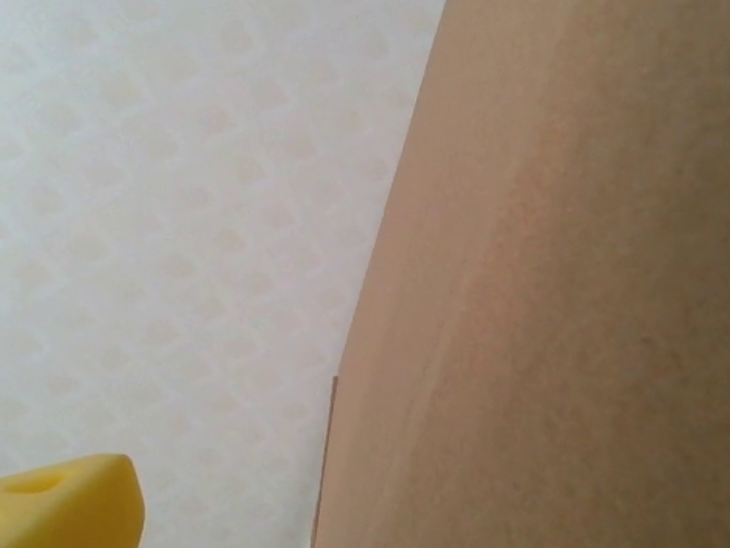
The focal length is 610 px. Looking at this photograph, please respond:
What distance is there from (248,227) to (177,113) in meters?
0.108

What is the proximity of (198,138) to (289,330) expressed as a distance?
19.2 centimetres

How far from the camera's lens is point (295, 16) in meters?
0.486

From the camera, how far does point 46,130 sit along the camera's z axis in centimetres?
46.7

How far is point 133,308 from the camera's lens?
0.533m

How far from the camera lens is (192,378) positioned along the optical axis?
572mm

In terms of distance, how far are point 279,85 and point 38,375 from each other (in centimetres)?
32.1

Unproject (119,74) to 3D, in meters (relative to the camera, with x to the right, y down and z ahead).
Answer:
(-0.182, -0.148, 0.467)

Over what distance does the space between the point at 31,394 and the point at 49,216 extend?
163mm

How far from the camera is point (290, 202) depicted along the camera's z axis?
0.537 meters

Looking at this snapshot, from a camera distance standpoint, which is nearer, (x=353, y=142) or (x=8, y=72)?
(x=8, y=72)

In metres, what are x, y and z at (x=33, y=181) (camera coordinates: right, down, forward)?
(-0.252, -0.070, 0.477)

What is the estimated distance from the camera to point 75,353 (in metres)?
0.533

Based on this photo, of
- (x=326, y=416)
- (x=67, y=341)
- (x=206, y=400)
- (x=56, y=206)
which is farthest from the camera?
(x=326, y=416)

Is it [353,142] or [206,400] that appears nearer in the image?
[353,142]

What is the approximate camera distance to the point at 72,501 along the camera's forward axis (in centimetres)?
7.7

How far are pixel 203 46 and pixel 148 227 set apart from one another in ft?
0.492

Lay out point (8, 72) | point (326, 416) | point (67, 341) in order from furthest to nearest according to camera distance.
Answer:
1. point (326, 416)
2. point (67, 341)
3. point (8, 72)

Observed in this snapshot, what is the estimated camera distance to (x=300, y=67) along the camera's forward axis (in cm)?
50.0

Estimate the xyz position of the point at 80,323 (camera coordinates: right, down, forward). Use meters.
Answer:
(-0.241, 0.043, 0.525)

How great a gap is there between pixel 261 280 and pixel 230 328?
54mm

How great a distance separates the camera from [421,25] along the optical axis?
0.516 meters
